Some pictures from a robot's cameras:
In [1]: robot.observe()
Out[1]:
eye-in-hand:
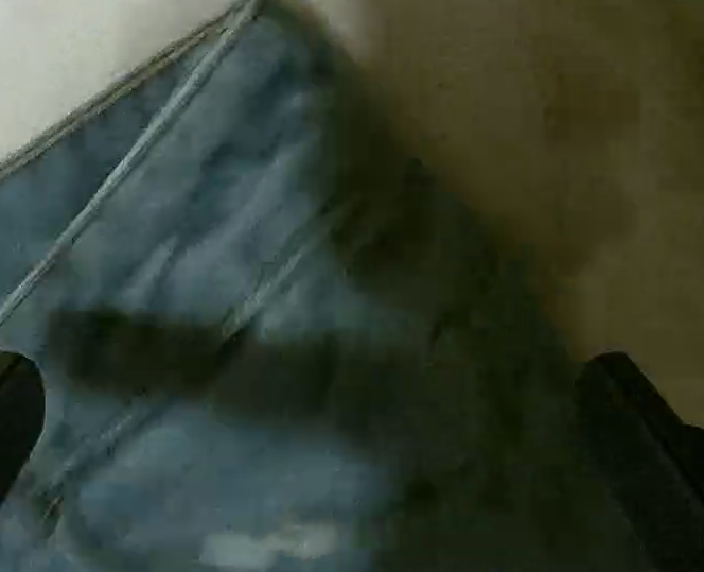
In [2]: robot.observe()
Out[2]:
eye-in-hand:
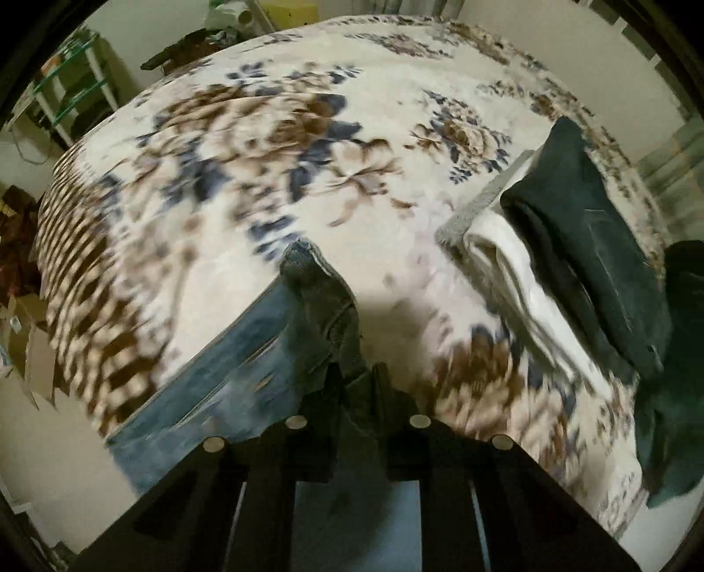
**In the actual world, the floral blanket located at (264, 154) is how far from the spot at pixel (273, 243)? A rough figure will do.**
13 centimeters

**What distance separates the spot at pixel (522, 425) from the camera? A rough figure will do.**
29 centimeters

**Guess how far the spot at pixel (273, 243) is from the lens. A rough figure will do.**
27 centimeters

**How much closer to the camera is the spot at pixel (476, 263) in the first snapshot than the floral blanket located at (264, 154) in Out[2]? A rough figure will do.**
9 centimeters

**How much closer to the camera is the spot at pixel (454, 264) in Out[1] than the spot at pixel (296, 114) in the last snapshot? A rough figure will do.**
12 centimeters

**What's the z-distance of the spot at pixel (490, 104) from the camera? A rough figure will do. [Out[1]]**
19 centimeters

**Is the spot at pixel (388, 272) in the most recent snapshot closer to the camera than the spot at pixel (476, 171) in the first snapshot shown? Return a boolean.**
False

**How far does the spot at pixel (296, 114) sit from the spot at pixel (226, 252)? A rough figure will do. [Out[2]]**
23 centimeters

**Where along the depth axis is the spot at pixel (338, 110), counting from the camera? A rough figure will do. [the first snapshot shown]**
20 centimeters

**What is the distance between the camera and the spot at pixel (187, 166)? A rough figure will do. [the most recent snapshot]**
27 centimeters

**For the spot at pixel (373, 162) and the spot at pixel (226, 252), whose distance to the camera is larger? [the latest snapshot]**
The spot at pixel (373, 162)

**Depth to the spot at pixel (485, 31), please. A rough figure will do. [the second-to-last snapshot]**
19 centimeters

